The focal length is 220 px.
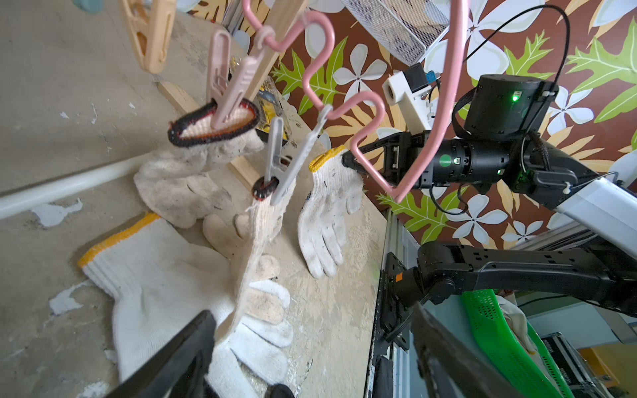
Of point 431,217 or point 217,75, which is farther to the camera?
point 431,217

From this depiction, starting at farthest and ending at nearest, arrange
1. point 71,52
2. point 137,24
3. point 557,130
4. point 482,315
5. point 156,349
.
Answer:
1. point 482,315
2. point 557,130
3. point 71,52
4. point 156,349
5. point 137,24

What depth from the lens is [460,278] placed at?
1.252 feet

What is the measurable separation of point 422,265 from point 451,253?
0.054 metres

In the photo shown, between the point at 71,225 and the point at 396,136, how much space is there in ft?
1.132

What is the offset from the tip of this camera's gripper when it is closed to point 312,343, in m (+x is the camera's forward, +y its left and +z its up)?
(0.192, 0.005, -0.129)

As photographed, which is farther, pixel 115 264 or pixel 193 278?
pixel 193 278

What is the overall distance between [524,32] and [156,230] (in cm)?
74.8

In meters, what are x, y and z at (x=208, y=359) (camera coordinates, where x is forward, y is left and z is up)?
(0.090, 0.043, -0.062)

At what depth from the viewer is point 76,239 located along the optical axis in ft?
0.625

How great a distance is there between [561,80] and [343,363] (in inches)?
27.23

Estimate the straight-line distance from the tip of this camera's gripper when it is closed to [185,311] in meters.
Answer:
0.174

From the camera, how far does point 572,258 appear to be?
0.371 meters

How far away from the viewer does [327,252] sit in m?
0.393

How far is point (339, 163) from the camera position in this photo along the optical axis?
0.309 m

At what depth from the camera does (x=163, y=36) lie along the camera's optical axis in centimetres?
13.4

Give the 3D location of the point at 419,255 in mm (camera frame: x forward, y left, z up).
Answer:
(436, -202, -111)

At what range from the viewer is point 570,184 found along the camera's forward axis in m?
0.254

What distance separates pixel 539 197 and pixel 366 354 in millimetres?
305

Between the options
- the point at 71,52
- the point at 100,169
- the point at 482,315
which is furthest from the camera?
the point at 482,315

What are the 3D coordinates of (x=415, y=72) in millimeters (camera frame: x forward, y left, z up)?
(283, -126, 146)

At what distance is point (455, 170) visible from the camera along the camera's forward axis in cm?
28.3

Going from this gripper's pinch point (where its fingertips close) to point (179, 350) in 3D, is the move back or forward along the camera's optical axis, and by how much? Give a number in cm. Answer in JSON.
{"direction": "back", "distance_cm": 2.5}

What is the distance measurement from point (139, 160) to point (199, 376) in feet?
0.788

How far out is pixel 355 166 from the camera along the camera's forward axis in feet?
1.023

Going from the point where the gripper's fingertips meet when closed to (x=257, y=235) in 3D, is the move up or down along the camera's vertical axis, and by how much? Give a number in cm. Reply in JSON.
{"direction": "up", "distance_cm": 2.3}

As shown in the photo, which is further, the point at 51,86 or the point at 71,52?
the point at 71,52
